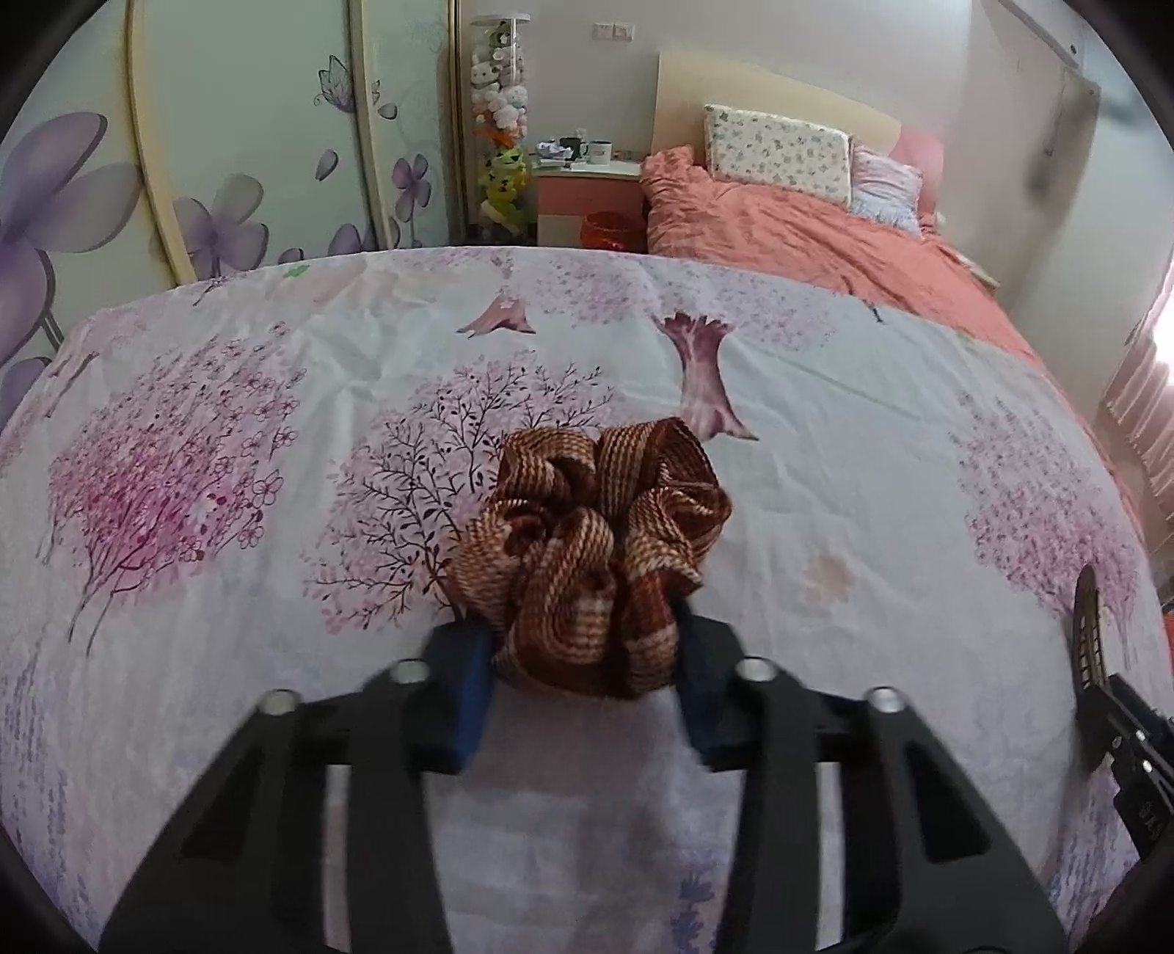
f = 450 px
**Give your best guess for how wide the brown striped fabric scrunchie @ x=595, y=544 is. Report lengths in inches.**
2 in or so.

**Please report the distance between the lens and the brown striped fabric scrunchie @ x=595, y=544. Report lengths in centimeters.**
The camera is 10 cm from the brown striped fabric scrunchie @ x=595, y=544.

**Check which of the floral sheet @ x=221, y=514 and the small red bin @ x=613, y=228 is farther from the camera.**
That's the small red bin.

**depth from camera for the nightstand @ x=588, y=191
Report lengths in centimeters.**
About 152 cm from the camera.

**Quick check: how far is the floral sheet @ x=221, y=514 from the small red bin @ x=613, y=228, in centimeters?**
I'd say 174 cm.

